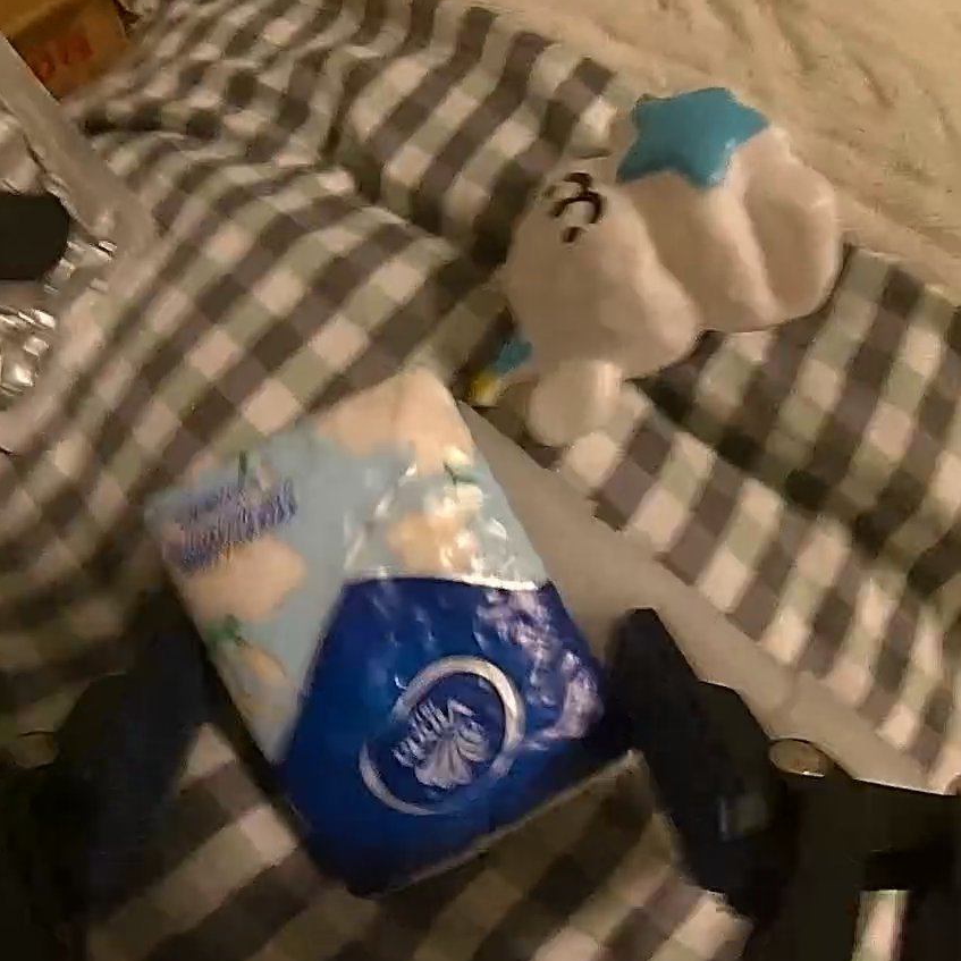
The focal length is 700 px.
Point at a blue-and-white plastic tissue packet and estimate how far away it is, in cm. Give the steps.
Position in the image: (401, 655)
Edges: (240, 710), (537, 557)
Size in the image = √((537 − 240)² + (710 − 557)²) = 334 px
Physical size ≈ 5.1 cm
Distance = focal length × physical size / size in the image = 700 × 5.1 / 334 = 10.7 cm
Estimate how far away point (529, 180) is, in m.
0.153
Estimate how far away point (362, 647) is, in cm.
9.8
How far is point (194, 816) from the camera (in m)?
0.095
